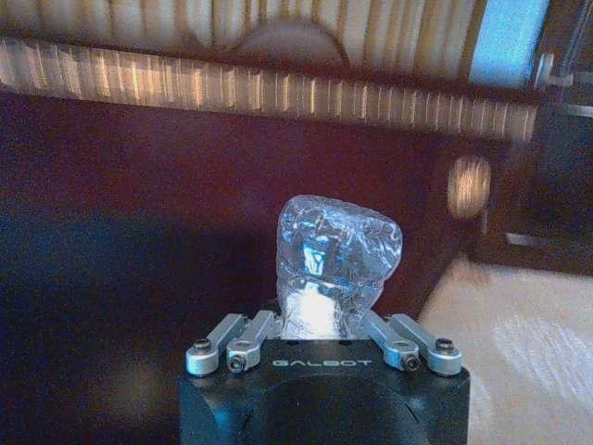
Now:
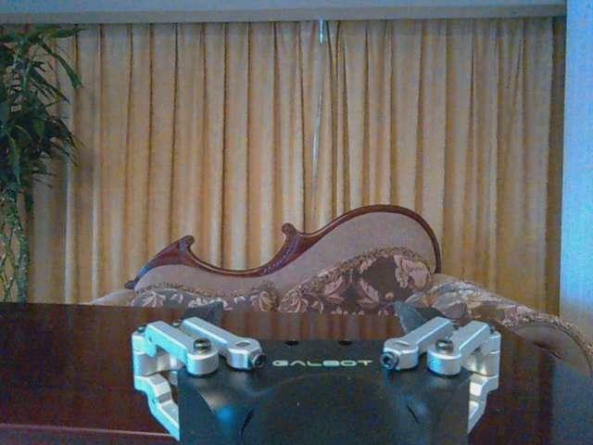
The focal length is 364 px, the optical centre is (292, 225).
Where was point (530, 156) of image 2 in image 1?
out of view
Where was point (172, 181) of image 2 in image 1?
out of view
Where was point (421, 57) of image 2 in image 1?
out of view
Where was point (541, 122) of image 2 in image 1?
out of view
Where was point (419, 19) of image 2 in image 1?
out of view
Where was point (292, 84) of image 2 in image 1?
out of view
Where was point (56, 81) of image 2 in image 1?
out of view
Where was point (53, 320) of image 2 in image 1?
out of view
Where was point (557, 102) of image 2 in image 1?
out of view
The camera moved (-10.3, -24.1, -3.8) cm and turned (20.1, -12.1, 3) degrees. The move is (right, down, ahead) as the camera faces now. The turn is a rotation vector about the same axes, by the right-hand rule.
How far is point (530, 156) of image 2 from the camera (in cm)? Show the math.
In image 1: out of view, so can't triangulate
Depth ≈ 242.9 cm
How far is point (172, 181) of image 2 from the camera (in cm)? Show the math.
In image 1: out of view, so can't triangulate
Depth ≈ 254.9 cm
